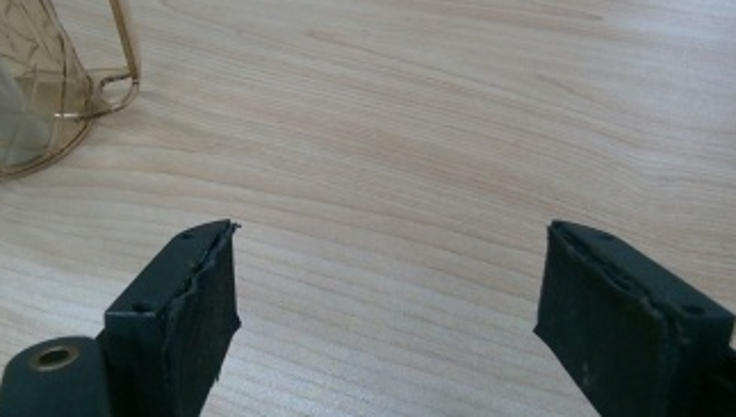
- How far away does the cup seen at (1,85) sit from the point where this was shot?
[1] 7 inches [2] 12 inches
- [1]
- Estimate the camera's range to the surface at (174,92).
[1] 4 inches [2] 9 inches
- [2]
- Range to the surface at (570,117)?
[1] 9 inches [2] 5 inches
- [1]
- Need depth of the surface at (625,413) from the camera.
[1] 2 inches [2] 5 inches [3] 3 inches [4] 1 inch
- [3]
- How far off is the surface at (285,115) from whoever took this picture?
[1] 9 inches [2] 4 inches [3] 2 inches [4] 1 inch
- [1]
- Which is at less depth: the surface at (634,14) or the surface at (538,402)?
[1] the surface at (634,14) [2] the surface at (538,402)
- [2]
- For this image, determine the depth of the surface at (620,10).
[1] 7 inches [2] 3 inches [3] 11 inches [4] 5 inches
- [3]
